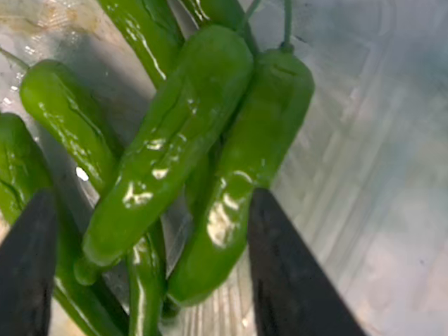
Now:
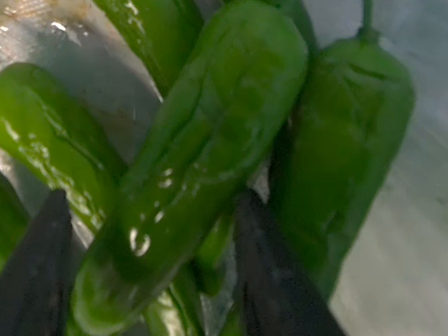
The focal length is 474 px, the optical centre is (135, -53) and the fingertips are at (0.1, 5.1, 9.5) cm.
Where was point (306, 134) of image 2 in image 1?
[245, 111]
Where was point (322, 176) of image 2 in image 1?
[252, 137]
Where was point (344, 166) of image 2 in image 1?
[266, 130]
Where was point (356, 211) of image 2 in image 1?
[274, 159]
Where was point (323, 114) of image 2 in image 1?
[257, 98]
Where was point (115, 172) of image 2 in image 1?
[111, 134]
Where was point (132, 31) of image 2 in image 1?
[129, 36]
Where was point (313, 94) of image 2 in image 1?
[253, 86]
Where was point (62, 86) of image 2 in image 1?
[77, 78]
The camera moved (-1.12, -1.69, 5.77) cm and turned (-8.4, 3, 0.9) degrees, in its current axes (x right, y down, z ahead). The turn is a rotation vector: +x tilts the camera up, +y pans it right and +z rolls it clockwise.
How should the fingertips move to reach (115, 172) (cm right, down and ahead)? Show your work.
In image 1: (111, 134)
Lens distortion: small
Corrected for the turn = (111, 134) rotated by (8.4, -3, -0.9) degrees = (90, 59)
Disparity in y = 59 - 172 = -113 px
Pixels from centre = 59 - (-53) = 112 px
Depth = (focal length * move down - pixels from centre * move ahead) / disparity = (474 * (-1.69) - 112 * 5.77) / (-113) = (-801.06 - 646.24) / (-113) = -1447.3 / (-113) = 12.8 cm
Right of the camera ≈ -0.5 cm
Down from the camera ≈ 5.7 cm
Offset = (right, down, depth) - fingertips = (-0.5, 5.7, 12.8) - (0.1, 5.1, 9.5) = (-0.6, 0.6, 3.3) cm
Between the fingers? no
